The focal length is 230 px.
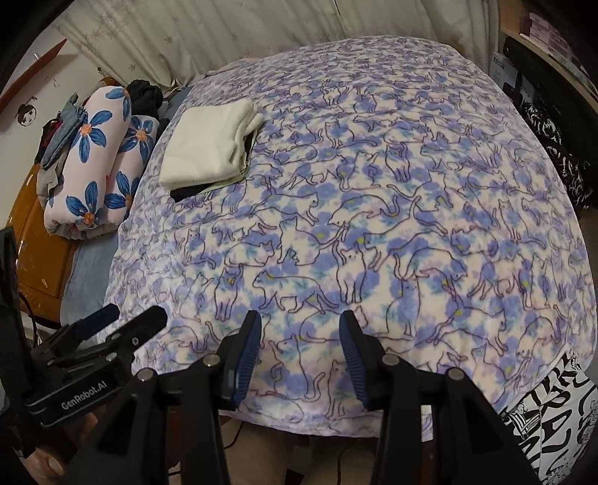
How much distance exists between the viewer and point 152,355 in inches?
16.31

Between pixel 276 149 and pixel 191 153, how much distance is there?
0.24m

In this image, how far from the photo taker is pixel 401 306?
34.5cm

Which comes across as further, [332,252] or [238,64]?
[238,64]

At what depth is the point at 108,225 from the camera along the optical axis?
0.68 m

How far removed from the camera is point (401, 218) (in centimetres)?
40.6

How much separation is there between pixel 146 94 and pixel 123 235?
0.83 meters

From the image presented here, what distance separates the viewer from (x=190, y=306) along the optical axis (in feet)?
1.51

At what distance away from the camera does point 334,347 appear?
346 mm

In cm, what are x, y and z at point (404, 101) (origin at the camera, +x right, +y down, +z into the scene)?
(30.2, -45.2, 50.1)

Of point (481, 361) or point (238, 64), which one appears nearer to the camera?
point (481, 361)

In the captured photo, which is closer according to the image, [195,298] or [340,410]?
[340,410]

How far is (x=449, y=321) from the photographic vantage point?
1.015 ft

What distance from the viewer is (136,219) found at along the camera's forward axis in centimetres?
66.1

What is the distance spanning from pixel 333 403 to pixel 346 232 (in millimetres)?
304

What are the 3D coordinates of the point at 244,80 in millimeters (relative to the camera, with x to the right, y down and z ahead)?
(-253, -807, 799)

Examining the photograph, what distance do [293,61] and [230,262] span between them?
3.135 ft
